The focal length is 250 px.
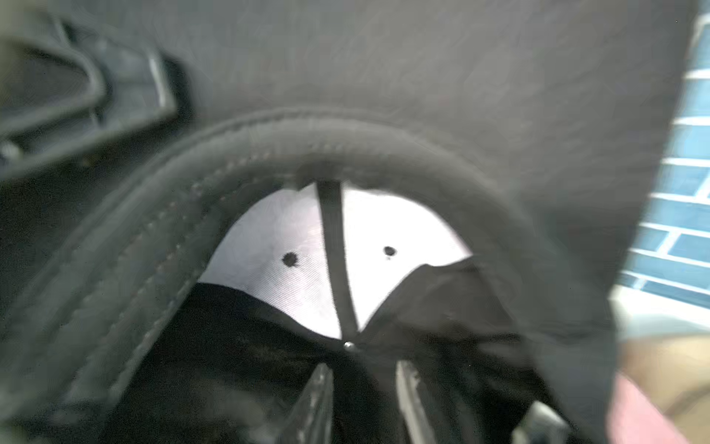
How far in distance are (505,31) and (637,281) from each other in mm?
533

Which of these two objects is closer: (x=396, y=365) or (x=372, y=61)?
(x=372, y=61)

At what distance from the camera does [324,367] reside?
9.0 centimetres

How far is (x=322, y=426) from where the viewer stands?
0.08m

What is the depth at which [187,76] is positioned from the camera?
0.183 ft

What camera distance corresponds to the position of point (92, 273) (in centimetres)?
5.9

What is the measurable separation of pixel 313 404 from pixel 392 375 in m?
0.11

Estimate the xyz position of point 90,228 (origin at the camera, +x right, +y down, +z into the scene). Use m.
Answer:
(-0.061, 0.000, 0.056)

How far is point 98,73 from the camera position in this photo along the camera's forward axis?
0.05m

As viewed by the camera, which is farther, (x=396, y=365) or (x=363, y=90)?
(x=396, y=365)

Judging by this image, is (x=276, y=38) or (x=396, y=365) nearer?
(x=276, y=38)

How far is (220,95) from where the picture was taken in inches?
2.31

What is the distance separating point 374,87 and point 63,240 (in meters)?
0.08

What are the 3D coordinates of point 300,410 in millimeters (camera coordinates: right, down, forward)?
(-16, 47, 70)

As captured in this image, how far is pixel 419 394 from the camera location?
0.07 m

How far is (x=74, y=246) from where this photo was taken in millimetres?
55
